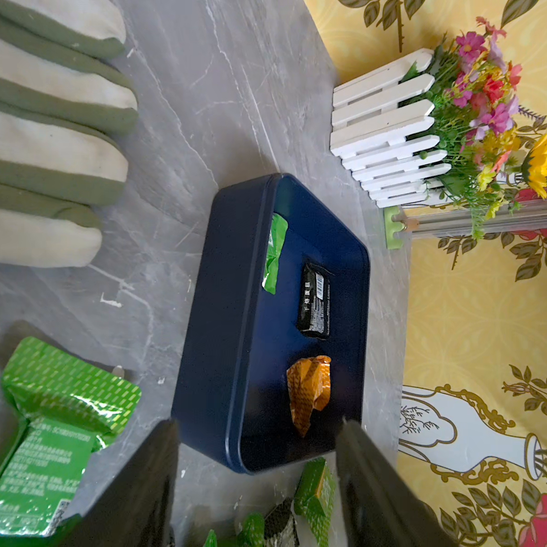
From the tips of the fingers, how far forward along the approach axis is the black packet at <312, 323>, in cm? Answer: About 19.6 cm along the axis.
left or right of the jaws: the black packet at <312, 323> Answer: Pretty sure it's right.
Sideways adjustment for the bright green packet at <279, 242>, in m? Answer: For the bright green packet at <279, 242>: 0.026 m right.
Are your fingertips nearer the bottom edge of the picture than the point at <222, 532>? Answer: No.
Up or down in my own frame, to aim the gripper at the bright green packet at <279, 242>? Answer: In the end effector's frame, the vertical direction toward the bright green packet at <279, 242> is down.
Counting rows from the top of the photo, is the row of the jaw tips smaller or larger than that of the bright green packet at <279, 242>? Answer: The row number is larger for the jaw tips.
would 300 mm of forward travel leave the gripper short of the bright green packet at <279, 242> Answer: No.
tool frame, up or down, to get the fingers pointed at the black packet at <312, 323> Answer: To aim directly at the black packet at <312, 323>, the end effector must shift, in its own frame, down.
